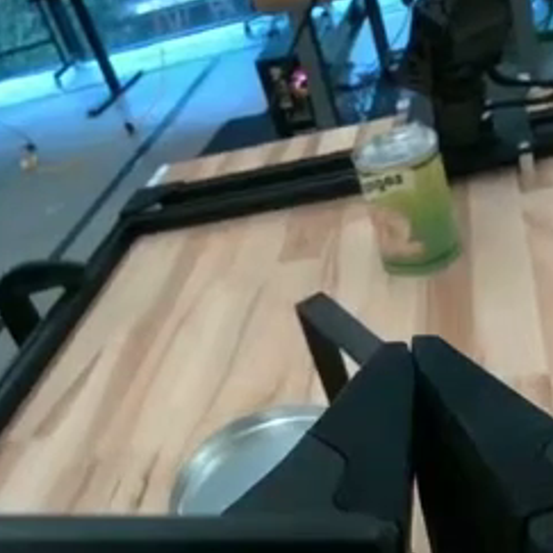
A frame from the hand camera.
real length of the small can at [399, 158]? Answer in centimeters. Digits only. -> 11.5
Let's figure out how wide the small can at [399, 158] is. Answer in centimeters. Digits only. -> 6.2
